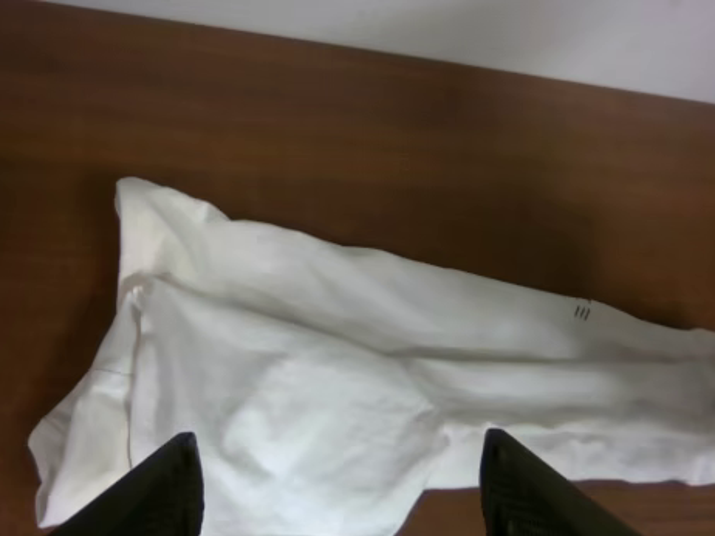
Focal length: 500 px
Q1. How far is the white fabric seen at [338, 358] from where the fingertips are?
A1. 20.7 centimetres.

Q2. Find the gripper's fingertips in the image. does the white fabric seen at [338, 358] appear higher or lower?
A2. Higher.

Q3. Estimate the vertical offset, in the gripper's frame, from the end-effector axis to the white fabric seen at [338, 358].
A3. Down: 10.3 centimetres.

